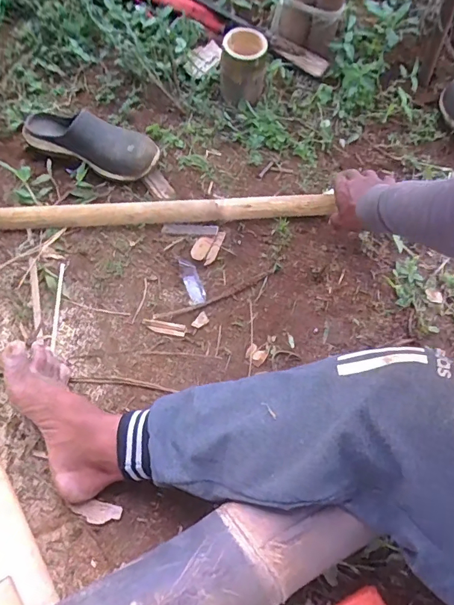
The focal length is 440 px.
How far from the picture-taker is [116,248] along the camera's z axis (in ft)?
2.44

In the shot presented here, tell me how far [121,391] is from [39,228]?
0.34 m

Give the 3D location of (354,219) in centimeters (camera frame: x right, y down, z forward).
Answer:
(18.1, -11.8, 62.1)

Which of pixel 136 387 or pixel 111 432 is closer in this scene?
pixel 111 432

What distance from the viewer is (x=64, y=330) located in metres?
0.67

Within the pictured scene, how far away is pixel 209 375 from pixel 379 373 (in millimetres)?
281

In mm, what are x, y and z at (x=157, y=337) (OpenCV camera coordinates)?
(-104, 53, 659)

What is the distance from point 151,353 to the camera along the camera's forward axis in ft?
2.13

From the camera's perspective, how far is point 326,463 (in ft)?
1.31

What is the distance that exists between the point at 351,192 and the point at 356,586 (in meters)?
0.50

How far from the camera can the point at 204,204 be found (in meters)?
0.74

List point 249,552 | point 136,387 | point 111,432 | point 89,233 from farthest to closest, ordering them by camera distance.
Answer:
1. point 89,233
2. point 136,387
3. point 111,432
4. point 249,552

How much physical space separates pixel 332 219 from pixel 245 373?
0.896 ft

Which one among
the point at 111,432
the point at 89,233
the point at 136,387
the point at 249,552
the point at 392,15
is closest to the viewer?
the point at 249,552

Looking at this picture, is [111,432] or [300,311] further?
[300,311]

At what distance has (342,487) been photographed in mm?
419

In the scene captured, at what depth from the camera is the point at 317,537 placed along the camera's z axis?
1.388ft

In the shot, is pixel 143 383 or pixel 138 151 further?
pixel 138 151

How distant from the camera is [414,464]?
15.01 inches

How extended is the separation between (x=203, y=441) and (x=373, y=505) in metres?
0.18

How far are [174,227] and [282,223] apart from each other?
18.3 cm

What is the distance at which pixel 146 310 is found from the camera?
0.68m

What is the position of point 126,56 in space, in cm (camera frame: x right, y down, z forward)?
(-20.5, -50.3, 89.6)
